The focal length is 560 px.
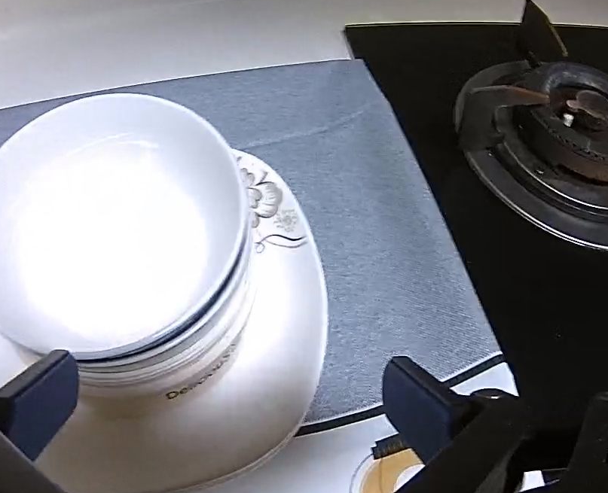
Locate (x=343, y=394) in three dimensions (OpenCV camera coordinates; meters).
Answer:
(0.022, 0.076, 0.285)

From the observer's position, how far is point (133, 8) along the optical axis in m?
0.510

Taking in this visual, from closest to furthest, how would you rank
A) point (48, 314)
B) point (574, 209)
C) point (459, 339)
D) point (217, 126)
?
point (48, 314), point (459, 339), point (574, 209), point (217, 126)

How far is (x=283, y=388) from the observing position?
24.3 cm

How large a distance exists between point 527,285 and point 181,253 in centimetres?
22.3

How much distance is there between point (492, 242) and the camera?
346 mm

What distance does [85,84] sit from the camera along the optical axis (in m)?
0.442

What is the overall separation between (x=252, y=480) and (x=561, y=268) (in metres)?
0.226

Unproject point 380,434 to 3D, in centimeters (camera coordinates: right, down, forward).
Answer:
(4.0, 9.4, 27.2)

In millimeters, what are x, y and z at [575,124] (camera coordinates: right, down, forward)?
(201, -87, 374)

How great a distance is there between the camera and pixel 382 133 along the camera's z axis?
377mm

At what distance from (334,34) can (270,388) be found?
1.164 feet

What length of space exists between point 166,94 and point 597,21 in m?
0.470

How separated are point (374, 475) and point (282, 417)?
0.064 m

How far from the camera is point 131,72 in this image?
45.0cm

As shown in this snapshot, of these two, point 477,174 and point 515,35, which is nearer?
point 477,174

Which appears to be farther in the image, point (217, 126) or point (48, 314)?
point (217, 126)

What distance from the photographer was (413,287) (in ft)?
1.030

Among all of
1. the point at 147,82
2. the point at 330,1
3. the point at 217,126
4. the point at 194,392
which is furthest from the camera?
the point at 330,1

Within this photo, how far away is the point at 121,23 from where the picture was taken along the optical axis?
1.644ft

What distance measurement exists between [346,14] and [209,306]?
402mm

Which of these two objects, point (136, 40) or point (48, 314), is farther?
point (136, 40)

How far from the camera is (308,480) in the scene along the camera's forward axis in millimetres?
259
